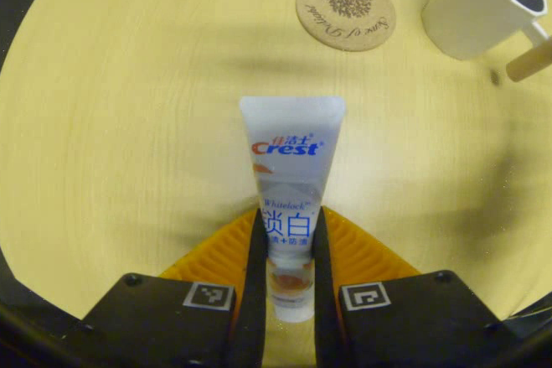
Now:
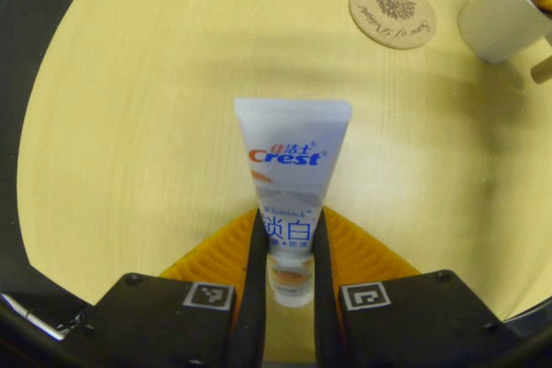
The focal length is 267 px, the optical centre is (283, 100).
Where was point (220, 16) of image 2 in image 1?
[159, 22]
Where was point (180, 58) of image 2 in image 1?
[118, 69]
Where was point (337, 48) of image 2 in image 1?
[279, 51]
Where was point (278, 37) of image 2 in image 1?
[216, 42]
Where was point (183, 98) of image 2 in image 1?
[120, 111]
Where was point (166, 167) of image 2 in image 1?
[107, 183]
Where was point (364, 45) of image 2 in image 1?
[311, 47]
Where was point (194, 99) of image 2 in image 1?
[131, 112]
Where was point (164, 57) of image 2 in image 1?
[104, 68]
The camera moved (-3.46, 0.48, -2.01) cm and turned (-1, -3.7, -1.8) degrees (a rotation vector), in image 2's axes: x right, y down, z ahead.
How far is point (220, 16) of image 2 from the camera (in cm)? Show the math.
Same point in image 1: (159, 22)
Lens distortion: too large to triangulate
Estimated depth ≈ 23.6 cm
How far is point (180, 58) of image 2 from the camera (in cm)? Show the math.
Same point in image 1: (118, 69)
Lens distortion: too large to triangulate
Estimated depth ≈ 22.8 cm
